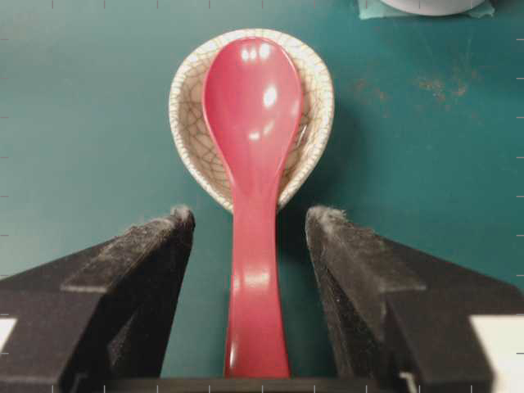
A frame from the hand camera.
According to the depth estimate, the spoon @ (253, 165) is 19.7 cm from the camera.
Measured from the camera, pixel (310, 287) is 19.2 cm away.
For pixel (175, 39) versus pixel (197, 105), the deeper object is pixel (175, 39).
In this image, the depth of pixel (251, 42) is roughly 22.2 cm.
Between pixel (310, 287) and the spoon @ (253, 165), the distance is 4.9 cm.
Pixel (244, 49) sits 22.2 cm from the camera.
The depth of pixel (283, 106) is 21.3 cm.
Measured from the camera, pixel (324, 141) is 19.6 cm away.
